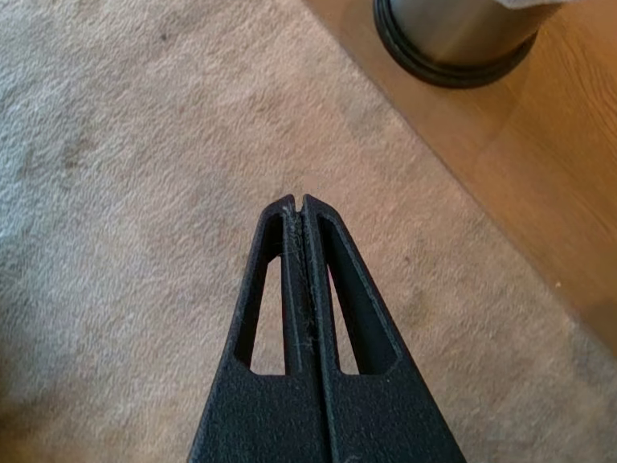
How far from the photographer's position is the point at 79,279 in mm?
643

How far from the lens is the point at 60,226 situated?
65.0 centimetres

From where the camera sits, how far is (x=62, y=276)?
0.641 m

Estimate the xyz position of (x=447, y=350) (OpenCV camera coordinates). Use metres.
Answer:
(0.175, 0.153, 0.692)

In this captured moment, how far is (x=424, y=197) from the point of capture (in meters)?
0.720

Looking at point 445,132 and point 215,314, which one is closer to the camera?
point 215,314

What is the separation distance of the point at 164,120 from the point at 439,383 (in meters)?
0.497

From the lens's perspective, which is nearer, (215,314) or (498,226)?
(215,314)

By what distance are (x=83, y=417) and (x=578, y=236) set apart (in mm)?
688

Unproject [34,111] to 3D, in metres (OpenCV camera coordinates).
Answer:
(-0.368, -0.162, 0.668)

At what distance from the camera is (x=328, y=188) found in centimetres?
69.8

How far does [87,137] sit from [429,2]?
0.467m

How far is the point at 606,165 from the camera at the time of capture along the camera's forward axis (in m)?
0.762

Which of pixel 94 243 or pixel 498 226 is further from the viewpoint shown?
pixel 498 226

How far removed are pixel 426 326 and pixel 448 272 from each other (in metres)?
0.077

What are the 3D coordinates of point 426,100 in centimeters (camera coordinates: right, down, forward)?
(15.9, -18.0, 74.5)

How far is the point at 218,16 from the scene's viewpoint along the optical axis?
2.371 ft

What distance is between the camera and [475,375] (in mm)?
690

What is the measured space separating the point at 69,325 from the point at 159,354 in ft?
0.396

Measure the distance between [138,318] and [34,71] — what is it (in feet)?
1.198

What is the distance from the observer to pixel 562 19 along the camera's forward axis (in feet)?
2.575
